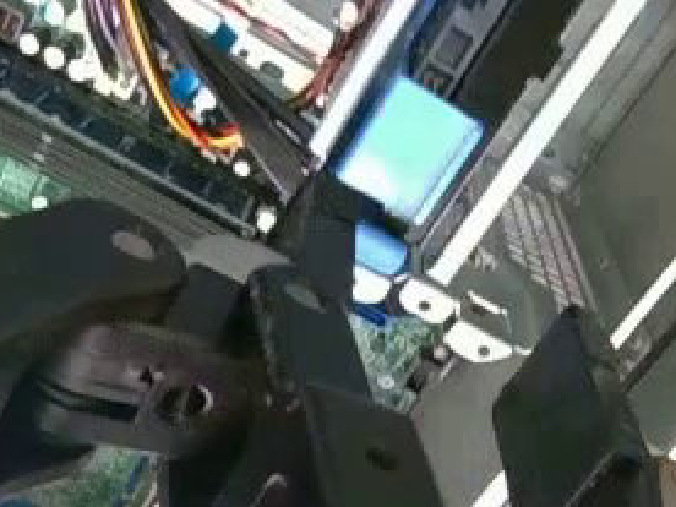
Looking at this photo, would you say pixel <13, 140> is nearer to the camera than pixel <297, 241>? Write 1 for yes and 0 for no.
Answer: 0
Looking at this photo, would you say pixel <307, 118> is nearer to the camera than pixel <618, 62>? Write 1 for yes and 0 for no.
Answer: 1
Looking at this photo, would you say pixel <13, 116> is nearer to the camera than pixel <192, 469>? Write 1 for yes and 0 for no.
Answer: 0
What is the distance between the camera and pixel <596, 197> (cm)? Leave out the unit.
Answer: 34.2
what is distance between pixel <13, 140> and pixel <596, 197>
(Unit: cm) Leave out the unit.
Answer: 20.9
